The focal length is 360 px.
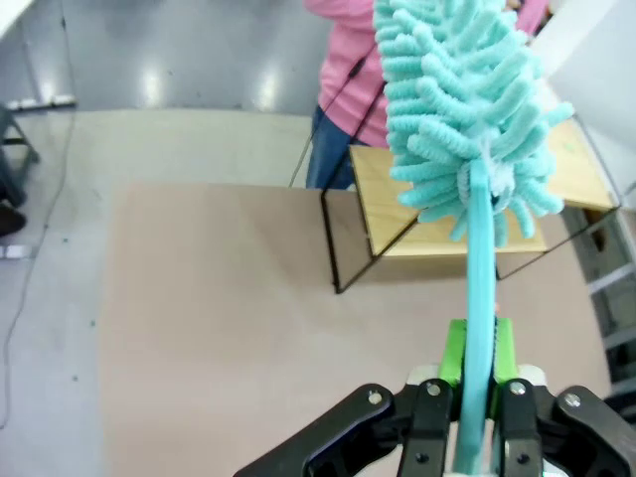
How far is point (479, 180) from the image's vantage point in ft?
0.454

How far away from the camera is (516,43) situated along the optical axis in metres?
0.140

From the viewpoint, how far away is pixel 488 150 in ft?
0.465

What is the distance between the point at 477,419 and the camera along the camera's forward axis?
0.109 metres

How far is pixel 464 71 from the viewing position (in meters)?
0.150

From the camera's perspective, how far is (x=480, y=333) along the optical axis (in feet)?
0.390

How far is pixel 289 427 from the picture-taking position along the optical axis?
0.530 m
